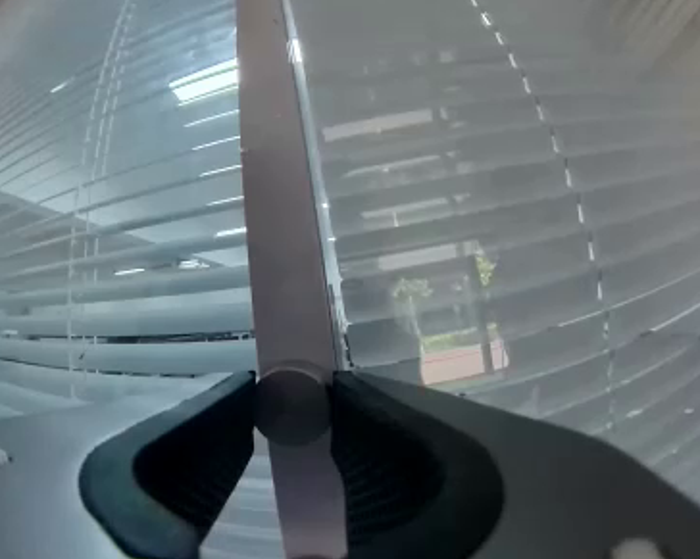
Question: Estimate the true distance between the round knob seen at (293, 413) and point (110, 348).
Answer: The round knob seen at (293, 413) and point (110, 348) are 0.142 m apart.

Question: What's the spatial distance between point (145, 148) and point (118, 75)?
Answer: The actual distance between point (145, 148) and point (118, 75) is close to 0.101 m.

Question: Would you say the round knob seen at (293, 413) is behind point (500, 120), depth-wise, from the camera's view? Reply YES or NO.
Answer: NO

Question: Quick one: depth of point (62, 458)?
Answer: Point (62, 458) lies at roughly 0.142 m from the camera.

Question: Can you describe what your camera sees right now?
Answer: My two dark gripper fingers are on either side of a round knob-like piece on a brownish vertical bar. Behind it are glass panes with horizontal slatted blinds, and bright lights show through or reflect on the left. On the right, a reflection or view of a brighter area with some greenery is visible.

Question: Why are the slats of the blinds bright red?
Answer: The slats aren't red; they look pale grey or white.

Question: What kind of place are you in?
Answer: Indoors, by glass with blinds

